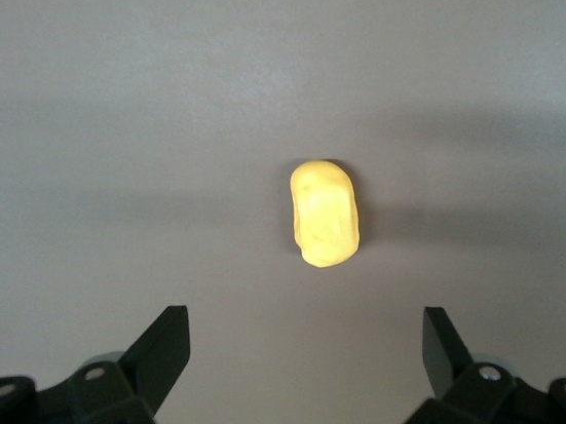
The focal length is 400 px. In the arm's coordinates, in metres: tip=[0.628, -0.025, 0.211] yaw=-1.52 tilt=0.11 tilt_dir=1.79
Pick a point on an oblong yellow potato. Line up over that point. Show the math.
Oblong yellow potato: at (327, 236)
Spot straight below the gripper: (340, 240)
Gap right in the image ≈ -0.011 m
Gap up in the image ≈ 0.005 m
Image right, in the arm's axes = (cos(yaw), sin(yaw)) = (cos(-1.52), sin(-1.52)) = (0.051, -0.999)
Image up, in the arm's axes = (-sin(yaw), cos(yaw)) = (0.999, 0.051)
Move = gap right * image right + gap up * image up = -0.011 * (0.051, -0.999) + 0.005 * (0.999, 0.051) = (0.004, 0.011) m
New position = tip + move = (0.628, -0.025) + (0.004, 0.011) = (0.632, -0.014) m
Distance to move = sqrt(0.004^2 + 0.011^2) = 0.012 m
Lined up to begin with (within 0.02 m)? 0.012 < 0.02, so yes
